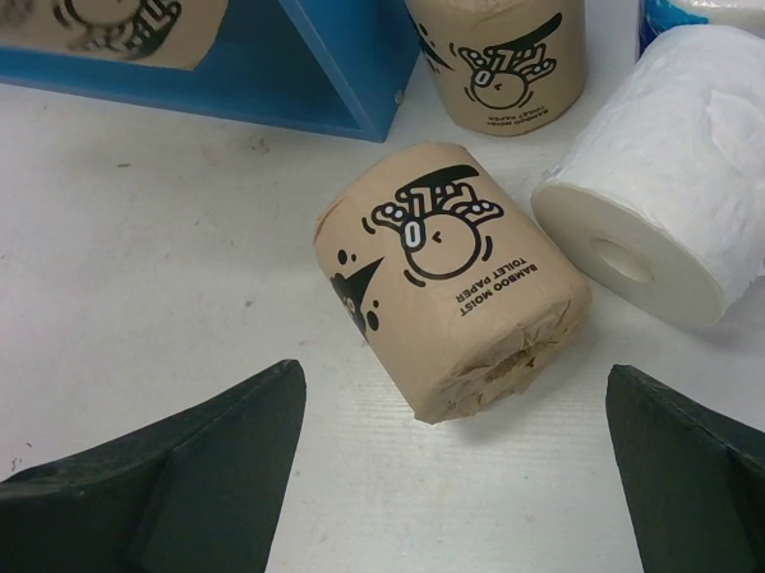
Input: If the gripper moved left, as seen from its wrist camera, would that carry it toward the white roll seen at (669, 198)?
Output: no
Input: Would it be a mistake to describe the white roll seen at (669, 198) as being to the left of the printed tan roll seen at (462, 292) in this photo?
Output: yes
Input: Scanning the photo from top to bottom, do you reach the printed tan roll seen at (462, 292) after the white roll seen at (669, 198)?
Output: yes
